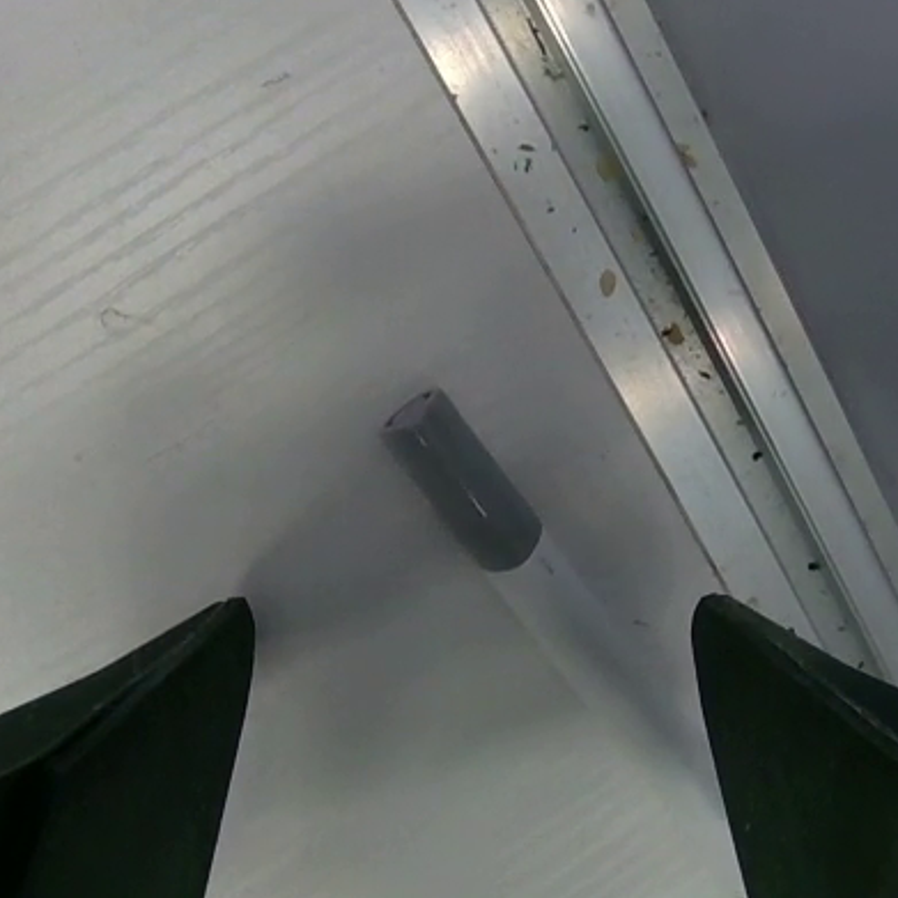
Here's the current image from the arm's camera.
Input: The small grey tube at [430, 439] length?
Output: Roughly 33 millimetres
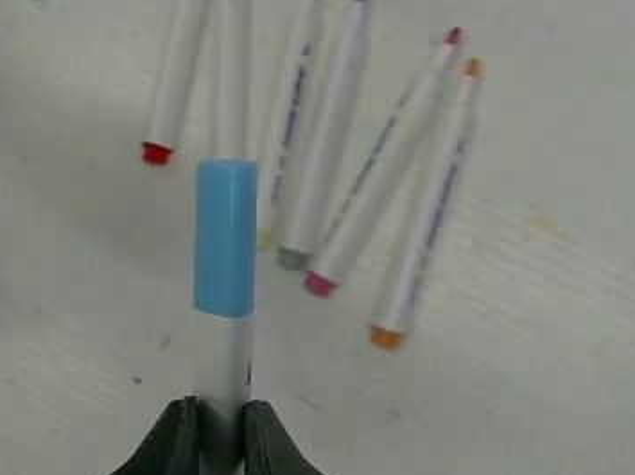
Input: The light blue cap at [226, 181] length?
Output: Roughly 29 millimetres
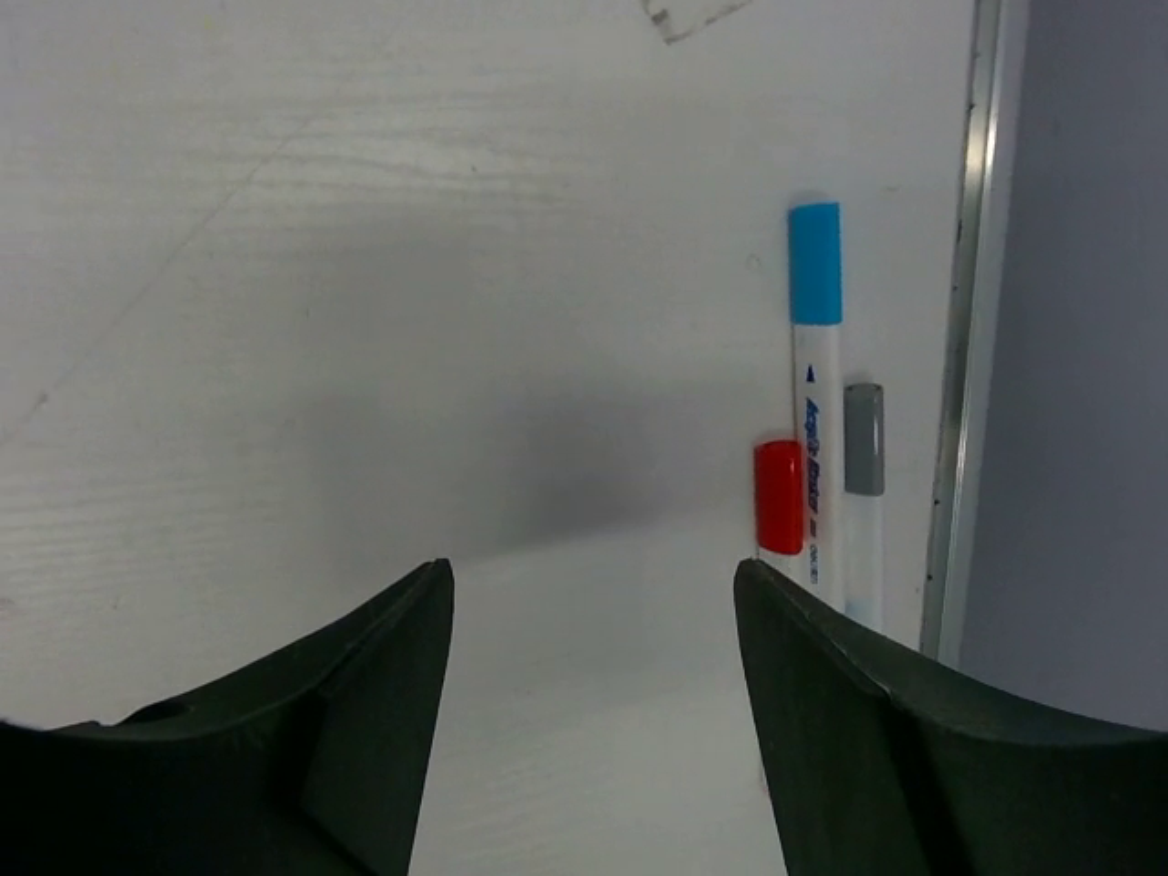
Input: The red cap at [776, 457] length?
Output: Roughly 32 millimetres
